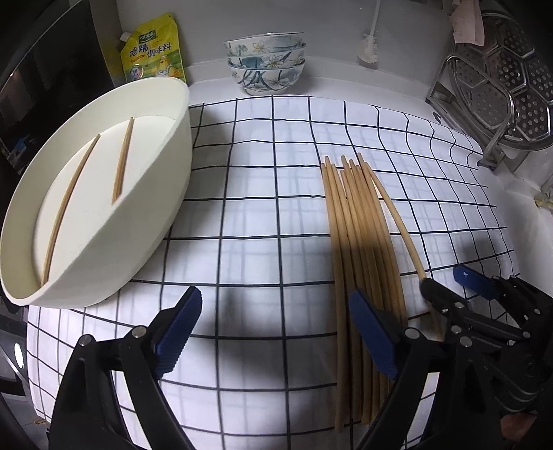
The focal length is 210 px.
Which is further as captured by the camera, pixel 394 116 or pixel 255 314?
pixel 394 116

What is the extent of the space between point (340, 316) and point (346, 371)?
43 mm

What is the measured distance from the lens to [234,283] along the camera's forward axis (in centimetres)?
15.3

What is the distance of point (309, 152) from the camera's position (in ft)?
0.715

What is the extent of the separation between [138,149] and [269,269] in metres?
0.199

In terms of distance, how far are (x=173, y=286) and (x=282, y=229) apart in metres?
0.100

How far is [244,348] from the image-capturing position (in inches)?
5.14

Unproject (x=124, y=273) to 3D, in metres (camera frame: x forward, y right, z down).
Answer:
(0.123, -0.110, 0.030)

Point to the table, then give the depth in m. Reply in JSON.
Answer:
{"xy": [363, 83], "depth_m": 0.339}

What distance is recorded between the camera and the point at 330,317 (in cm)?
14.2

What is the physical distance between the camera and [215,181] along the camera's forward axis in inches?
7.71

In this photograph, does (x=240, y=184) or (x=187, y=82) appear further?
(x=187, y=82)

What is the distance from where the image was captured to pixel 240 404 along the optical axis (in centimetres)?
11.0

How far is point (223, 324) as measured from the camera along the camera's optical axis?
0.138 meters

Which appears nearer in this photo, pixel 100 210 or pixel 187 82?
pixel 100 210

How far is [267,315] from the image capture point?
0.468ft

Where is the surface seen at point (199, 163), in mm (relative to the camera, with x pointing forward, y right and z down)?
(207, -81, -73)

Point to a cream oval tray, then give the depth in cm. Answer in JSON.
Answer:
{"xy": [152, 215], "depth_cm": 12.5}

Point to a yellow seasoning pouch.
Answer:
(152, 52)

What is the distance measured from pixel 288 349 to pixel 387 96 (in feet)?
1.509

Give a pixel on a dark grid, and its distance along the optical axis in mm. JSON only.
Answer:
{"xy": [270, 194], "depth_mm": 191}

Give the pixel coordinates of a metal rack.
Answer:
(498, 90)
